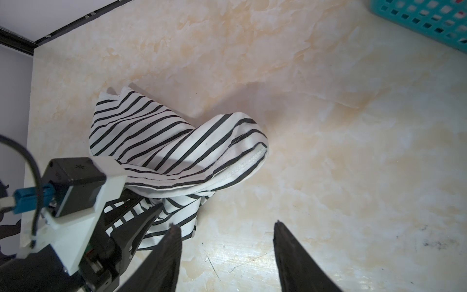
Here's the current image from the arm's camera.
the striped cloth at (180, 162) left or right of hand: Left
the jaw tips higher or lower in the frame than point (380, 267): Higher
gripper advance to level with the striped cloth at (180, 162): 147 mm
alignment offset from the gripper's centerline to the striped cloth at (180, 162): 68 mm left / 54 mm down
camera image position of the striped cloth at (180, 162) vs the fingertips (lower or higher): Higher
